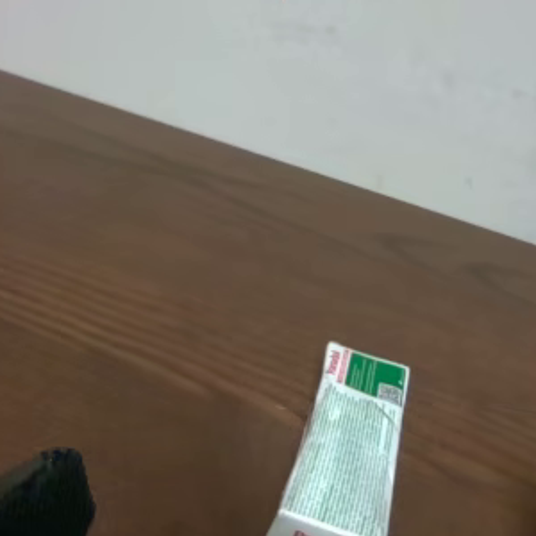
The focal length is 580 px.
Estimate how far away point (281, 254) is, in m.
0.47
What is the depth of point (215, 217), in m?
0.49
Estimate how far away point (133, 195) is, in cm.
48.8
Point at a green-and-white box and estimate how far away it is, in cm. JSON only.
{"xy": [333, 519], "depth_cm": 25.0}
